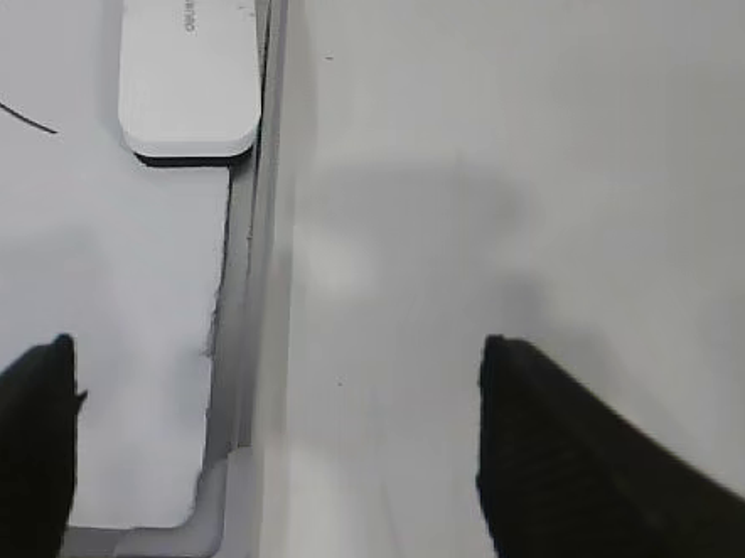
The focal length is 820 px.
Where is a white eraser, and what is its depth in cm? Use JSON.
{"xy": [187, 59], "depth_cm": 36.9}
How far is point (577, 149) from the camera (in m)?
0.401
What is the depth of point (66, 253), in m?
0.338
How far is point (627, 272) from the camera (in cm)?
36.4
